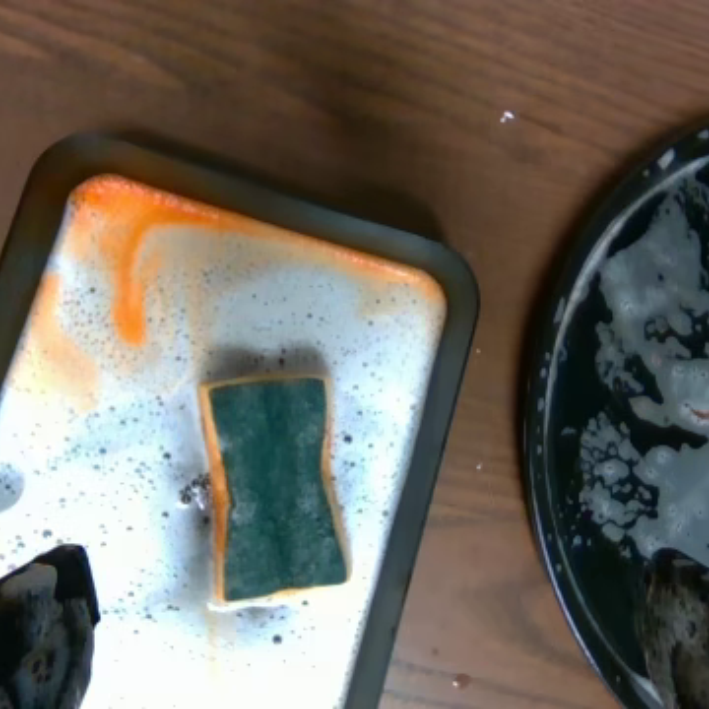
Operator: What left-right shift would put the TCP in line with the foamy metal tray located at <93, 168>? Measure in centimeters.
Robot: left by 12
Operator: Could you work out how far sideways the hand has to go to line up with the sponge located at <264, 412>? Measure in centimeters.
Robot: left by 4
Operator: How far ahead of the fingertips, in the direction they point, is the foamy metal tray located at <93, 168>? Measure in centimeters.
Robot: 21
Operator: How far is it, along the gripper's heading, from the fingertips to the sponge? Measure in centimeters.
Robot: 15
